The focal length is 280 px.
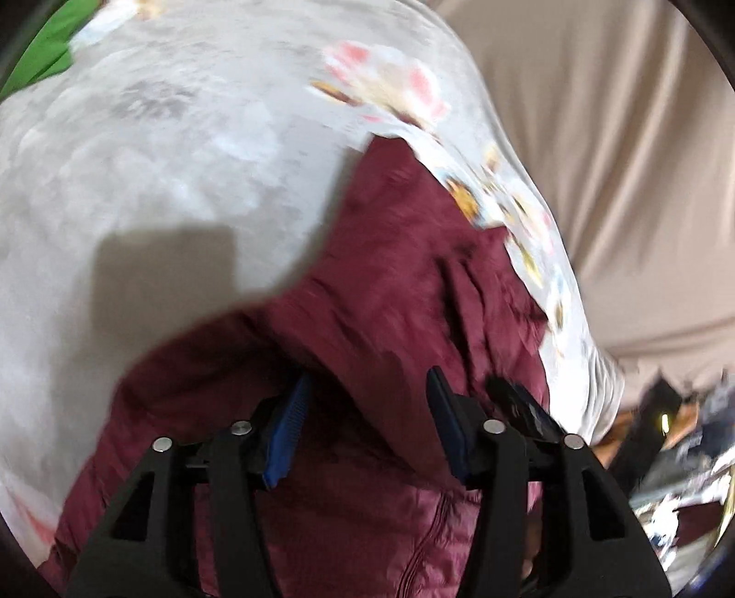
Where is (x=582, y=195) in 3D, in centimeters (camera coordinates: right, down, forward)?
(42.0, -20.2, 39.8)

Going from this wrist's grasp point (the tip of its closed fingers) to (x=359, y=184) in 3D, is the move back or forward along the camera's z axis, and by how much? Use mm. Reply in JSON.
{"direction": "forward", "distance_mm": 79}

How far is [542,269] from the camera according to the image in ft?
1.361

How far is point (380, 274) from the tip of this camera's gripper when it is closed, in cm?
6.9

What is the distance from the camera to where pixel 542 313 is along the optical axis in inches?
14.13

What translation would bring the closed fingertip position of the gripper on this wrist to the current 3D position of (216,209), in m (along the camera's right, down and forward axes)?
(-0.089, -0.089, 0.016)

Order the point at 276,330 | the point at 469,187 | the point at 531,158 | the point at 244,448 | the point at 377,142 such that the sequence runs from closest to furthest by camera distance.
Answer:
1. the point at 244,448
2. the point at 276,330
3. the point at 377,142
4. the point at 469,187
5. the point at 531,158

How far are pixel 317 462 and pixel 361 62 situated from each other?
39.8cm

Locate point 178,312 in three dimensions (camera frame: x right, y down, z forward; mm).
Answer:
(-96, 6, 123)

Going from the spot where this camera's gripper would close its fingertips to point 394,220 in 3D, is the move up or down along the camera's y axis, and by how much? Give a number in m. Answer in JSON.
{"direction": "up", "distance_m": 0.095}

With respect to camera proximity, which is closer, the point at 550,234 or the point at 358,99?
the point at 358,99

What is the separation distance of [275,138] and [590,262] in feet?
2.187

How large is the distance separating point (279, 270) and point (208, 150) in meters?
0.098

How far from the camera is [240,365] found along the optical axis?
131 mm

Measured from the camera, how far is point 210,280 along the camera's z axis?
13.8 cm

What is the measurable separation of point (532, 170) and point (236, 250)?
547mm

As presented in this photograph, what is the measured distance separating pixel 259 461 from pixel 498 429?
0.067m

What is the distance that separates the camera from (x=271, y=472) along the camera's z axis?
62 millimetres

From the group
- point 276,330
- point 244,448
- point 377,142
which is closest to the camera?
point 244,448

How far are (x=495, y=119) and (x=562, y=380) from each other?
533 millimetres

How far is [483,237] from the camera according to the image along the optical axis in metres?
0.288

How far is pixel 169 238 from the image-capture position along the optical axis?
0.411 feet

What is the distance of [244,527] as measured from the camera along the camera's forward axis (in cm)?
3.9

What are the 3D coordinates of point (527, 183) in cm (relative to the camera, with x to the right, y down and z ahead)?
(32.1, -23.0, 46.1)

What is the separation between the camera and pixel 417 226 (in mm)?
221

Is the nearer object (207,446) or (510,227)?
(207,446)

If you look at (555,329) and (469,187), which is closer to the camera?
(469,187)
